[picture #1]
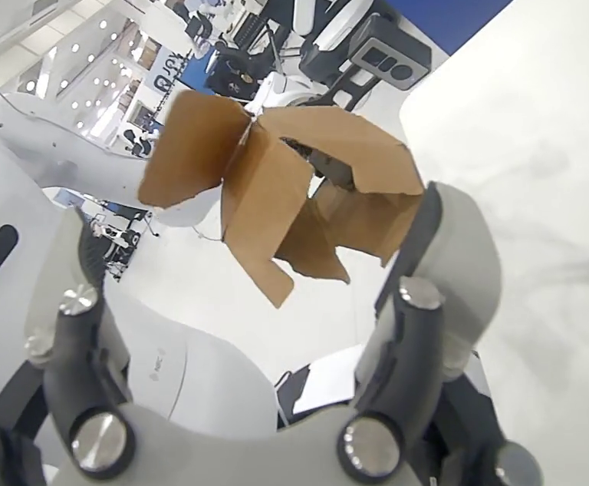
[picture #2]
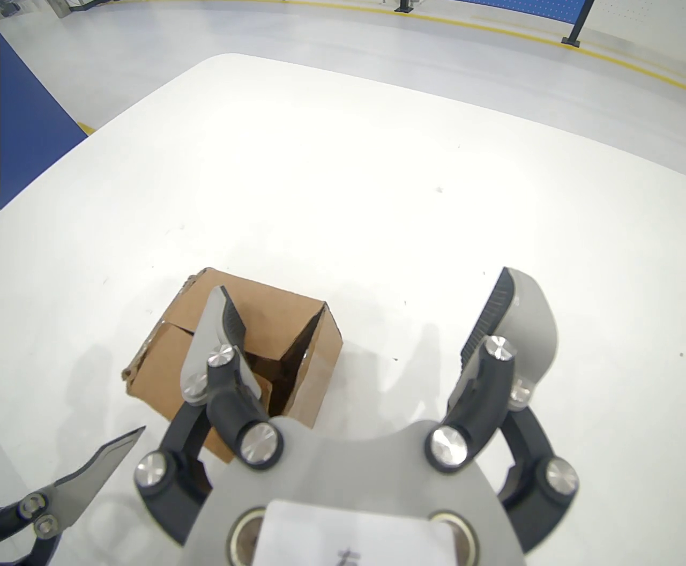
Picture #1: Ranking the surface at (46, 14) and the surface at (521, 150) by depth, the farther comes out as the surface at (46, 14).
